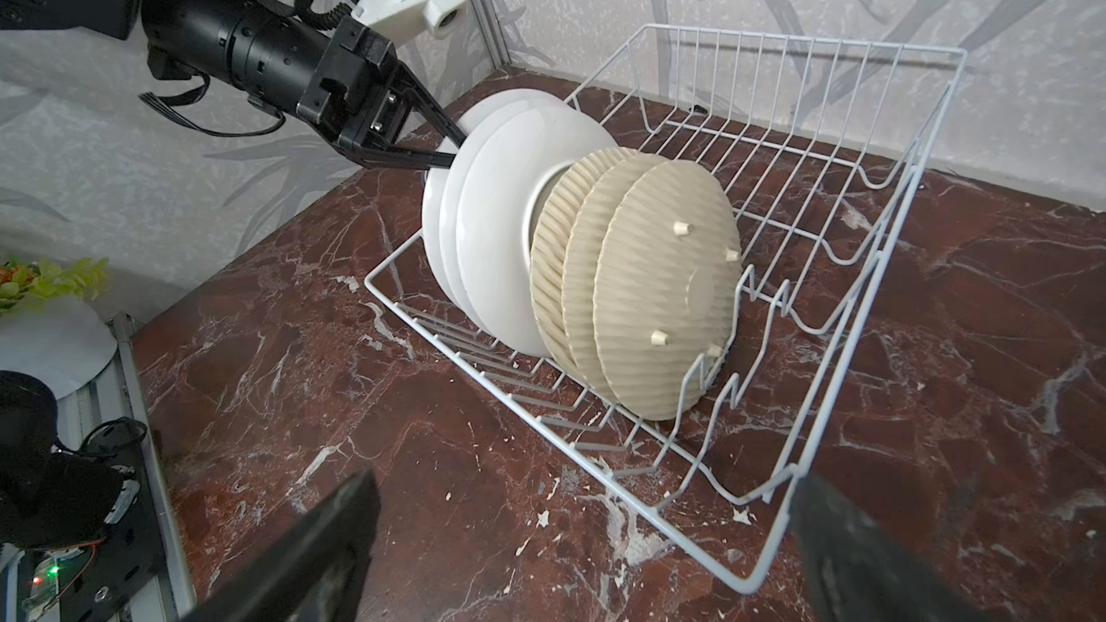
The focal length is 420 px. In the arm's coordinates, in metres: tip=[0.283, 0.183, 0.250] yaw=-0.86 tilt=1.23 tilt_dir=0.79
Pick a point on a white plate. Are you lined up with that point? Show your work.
White plate: at (546, 138)
Spot straight below the gripper: (662, 614)
Offset right in the picture ≈ -0.047 m
Offset up in the picture ≈ 0.265 m
Picture right, in the arm's axes = (cos(yaw), sin(yaw)) = (cos(-0.86), sin(-0.86)) = (0.652, -0.758)
Picture up, in the arm's axes = (-sin(yaw), cos(yaw)) = (0.758, 0.652)
Move = offset right × picture right + offset up × picture up = -0.047 × (0.652, -0.758) + 0.265 × (0.758, 0.652) = (0.170, 0.208) m
Target = tip + move = (0.283, 0.183) + (0.170, 0.208) = (0.453, 0.391) m
Distance to move = √(0.170² + 0.208²) = 0.269 m
Lined up (within 0.02 m)? 0.269 ≥ 0.02, so no
